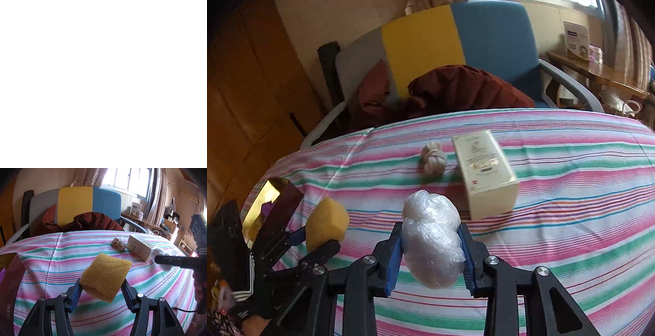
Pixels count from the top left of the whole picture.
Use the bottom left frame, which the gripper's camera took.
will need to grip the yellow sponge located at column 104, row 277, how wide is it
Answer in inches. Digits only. 2.0
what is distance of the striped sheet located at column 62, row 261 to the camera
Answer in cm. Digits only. 18.7
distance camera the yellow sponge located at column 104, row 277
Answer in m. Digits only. 0.097
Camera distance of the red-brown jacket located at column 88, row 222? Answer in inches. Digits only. 19.2
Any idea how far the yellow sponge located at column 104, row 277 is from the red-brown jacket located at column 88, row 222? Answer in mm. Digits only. 482
